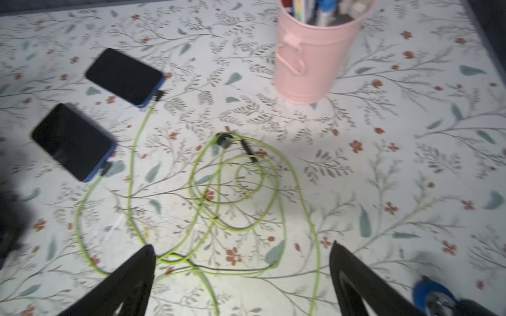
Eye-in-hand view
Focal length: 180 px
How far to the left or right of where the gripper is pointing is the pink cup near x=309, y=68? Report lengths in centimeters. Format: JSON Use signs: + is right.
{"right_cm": 7.1}
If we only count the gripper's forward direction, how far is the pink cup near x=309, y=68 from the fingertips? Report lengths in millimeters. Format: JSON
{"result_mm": 159}
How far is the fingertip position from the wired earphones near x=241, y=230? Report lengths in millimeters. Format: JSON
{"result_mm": 128}
